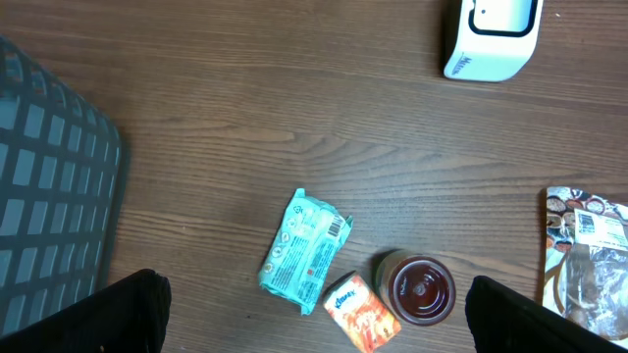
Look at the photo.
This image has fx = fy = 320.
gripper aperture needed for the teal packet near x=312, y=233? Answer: 6.7 cm
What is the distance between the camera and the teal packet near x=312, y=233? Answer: 36.5 cm
